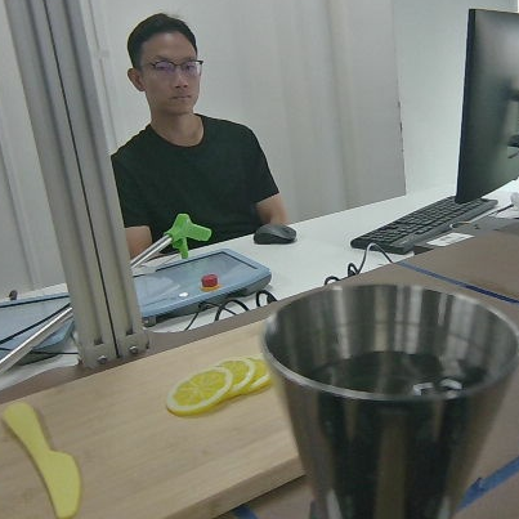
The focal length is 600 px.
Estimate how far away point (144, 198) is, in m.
1.61
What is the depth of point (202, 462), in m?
0.42
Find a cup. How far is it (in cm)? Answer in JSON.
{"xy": [390, 374], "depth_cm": 13.9}
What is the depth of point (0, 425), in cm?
49.2
